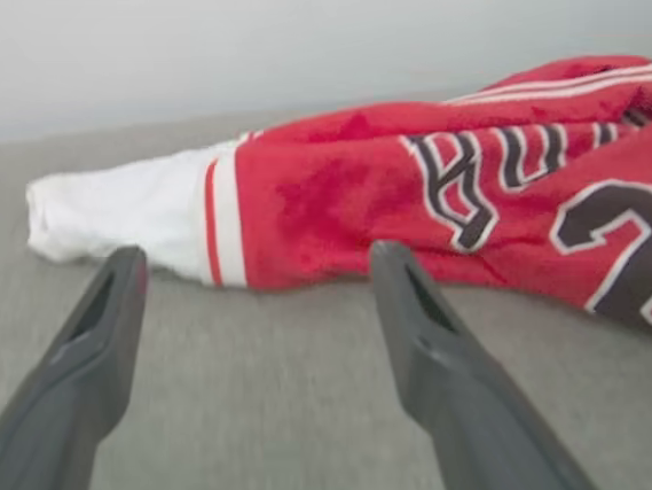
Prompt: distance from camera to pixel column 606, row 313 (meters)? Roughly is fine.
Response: Roughly 0.22 m

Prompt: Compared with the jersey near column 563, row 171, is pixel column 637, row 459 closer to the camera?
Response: Yes

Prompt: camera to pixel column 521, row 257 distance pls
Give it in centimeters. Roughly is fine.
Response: Roughly 23 cm

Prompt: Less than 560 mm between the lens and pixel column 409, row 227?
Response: Yes

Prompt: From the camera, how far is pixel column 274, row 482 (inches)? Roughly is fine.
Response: Roughly 7 in

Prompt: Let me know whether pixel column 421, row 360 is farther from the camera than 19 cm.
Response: No

